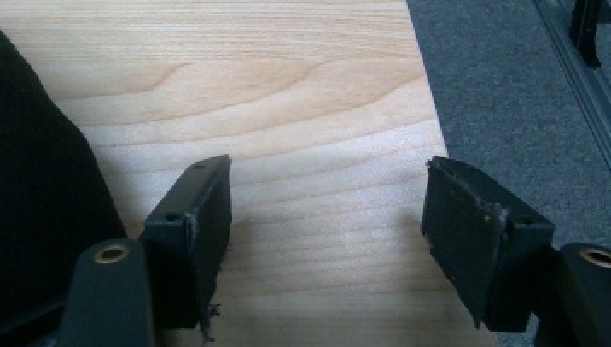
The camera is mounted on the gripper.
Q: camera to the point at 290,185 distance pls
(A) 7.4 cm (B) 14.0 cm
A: B
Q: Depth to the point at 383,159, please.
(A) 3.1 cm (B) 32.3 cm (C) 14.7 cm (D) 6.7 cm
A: C
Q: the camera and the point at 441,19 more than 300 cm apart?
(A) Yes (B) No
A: B
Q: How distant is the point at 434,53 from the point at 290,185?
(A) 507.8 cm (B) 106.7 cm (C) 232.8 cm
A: B
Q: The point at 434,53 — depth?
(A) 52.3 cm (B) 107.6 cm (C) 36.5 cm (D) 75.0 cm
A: B
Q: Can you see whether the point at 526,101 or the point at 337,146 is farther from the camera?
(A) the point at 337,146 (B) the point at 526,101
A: B
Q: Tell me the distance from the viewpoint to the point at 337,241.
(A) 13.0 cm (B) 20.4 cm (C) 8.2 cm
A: A
